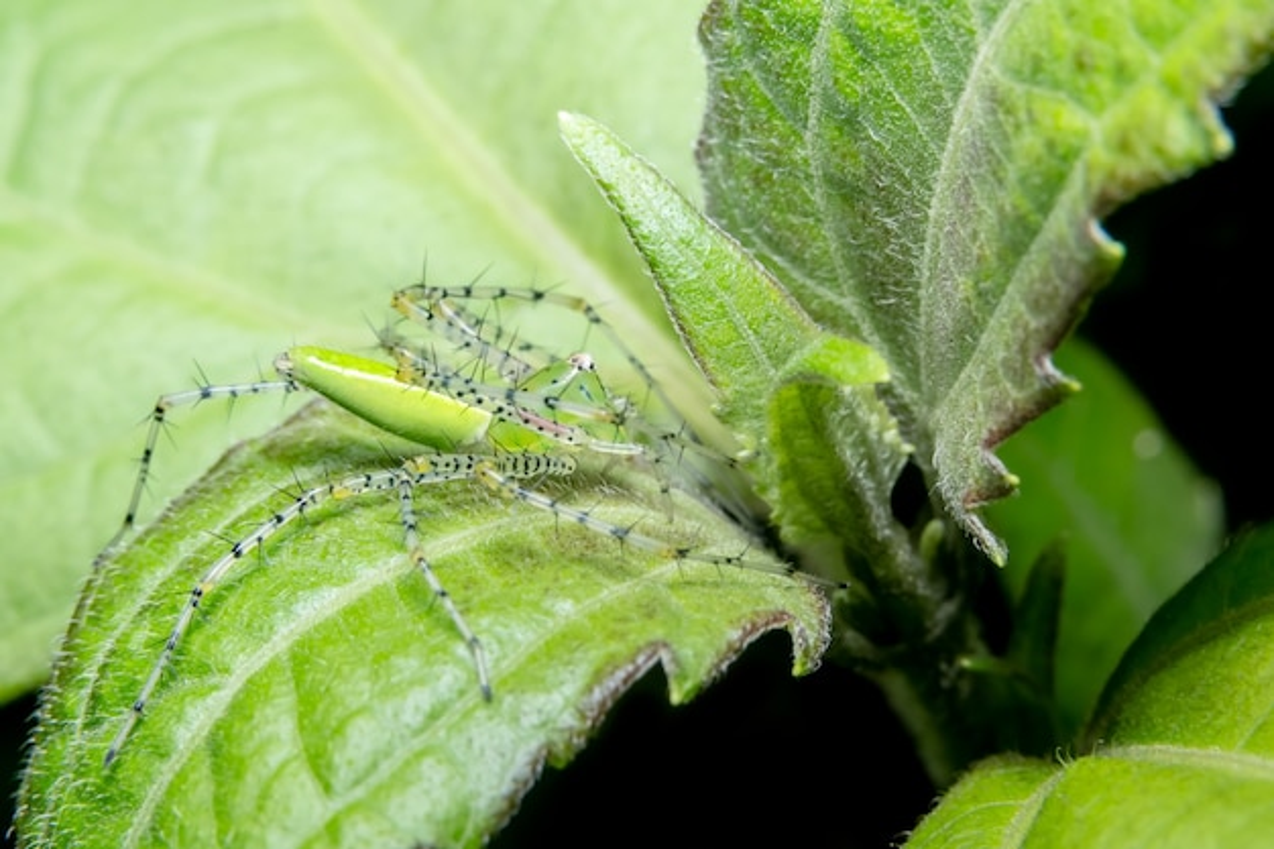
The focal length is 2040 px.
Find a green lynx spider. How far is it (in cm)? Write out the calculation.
Position in the image: (465, 414)
Endpoints: (135, 493), (672, 408)
Size in pixels = sqrt((672 - 135)**2 + (493 - 408)**2) = 544 px
Physical size ~ 2.8 cm
Distance = focal length * physical size / size in pixels = 2040 * 2.8 / 544 = 10.5 cm
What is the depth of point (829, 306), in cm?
9.6
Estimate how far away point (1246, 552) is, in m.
0.092
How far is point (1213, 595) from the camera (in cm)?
9.2
